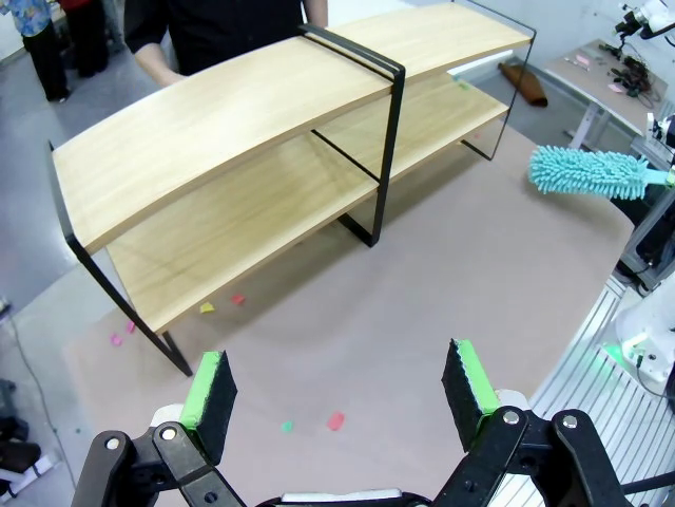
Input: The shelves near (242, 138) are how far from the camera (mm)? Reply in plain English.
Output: The depth is 369 mm.
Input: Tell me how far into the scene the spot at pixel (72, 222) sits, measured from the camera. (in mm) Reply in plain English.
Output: The depth is 310 mm.
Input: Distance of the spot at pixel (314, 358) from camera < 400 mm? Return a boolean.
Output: False
